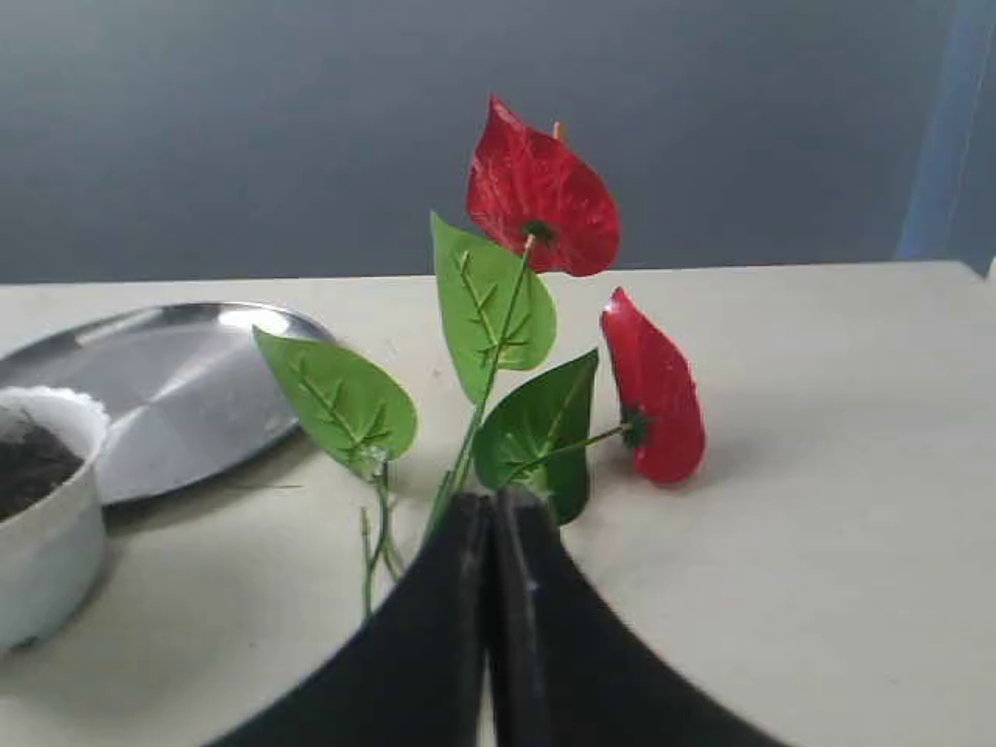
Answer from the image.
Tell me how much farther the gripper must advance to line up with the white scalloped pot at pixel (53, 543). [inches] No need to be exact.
In the pointing direction, the distance still to close between the jaws and the white scalloped pot at pixel (53, 543) is 7 in.

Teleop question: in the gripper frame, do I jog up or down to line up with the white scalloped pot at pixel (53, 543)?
In the gripper's frame, the vertical direction toward the white scalloped pot at pixel (53, 543) is down.

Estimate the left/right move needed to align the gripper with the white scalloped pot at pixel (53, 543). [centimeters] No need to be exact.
The sideways correction needed to align the end effector with the white scalloped pot at pixel (53, 543) is 18 cm to the left.

